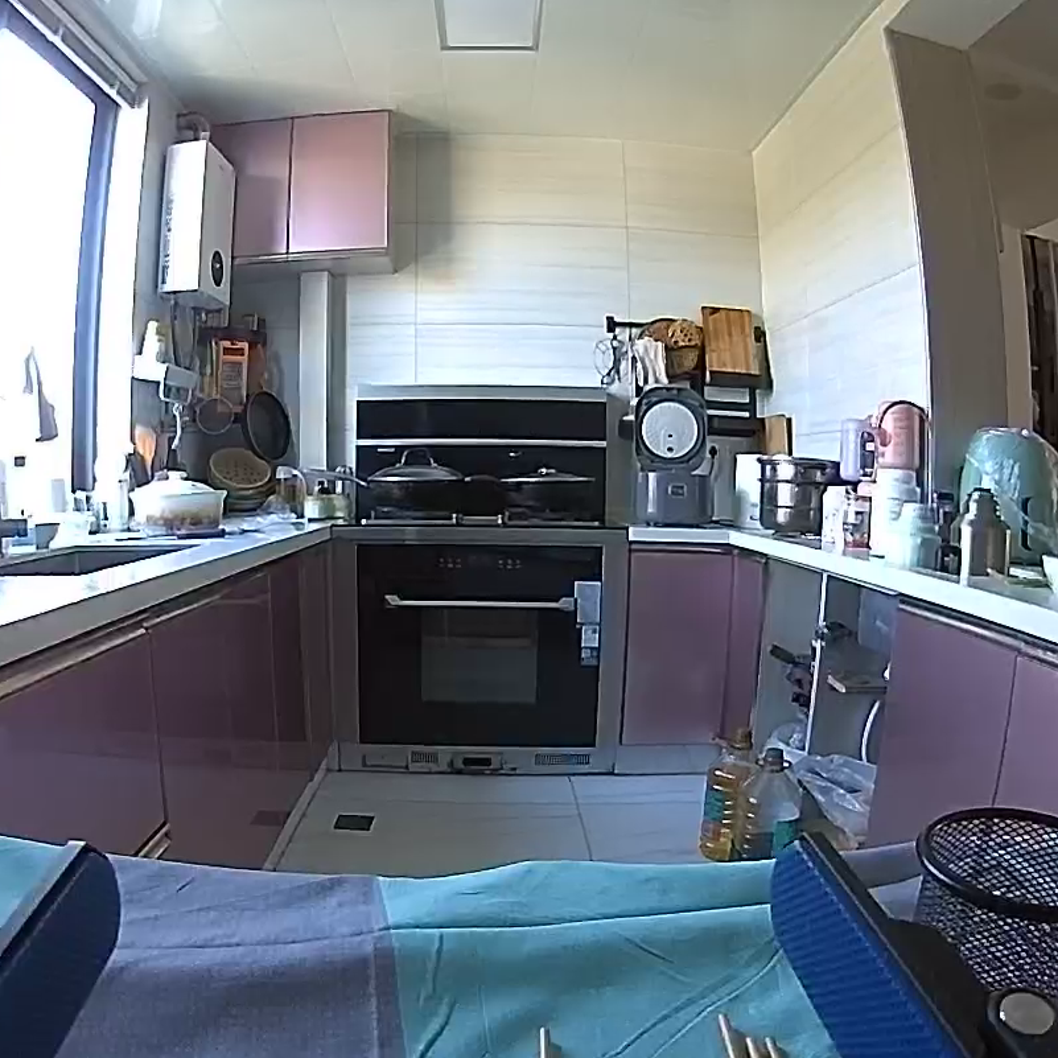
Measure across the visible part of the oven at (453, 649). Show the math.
Physical span ≈ 81.3 cm
Opposite edges: (353, 649), (621, 649)
Apparent span = 621 - 353 = 268 px
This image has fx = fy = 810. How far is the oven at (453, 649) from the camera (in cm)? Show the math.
Depth = focal length × physical span / apparent span = 810 × 81.3 / 268 = 245.7 cm
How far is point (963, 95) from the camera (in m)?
1.443
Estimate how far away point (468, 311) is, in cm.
276.0
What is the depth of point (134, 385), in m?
2.169
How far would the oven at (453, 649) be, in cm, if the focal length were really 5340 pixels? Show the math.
Depth = focal length × physical span / apparent span = 5340 × 81.3 / 268 = 1619.9 cm
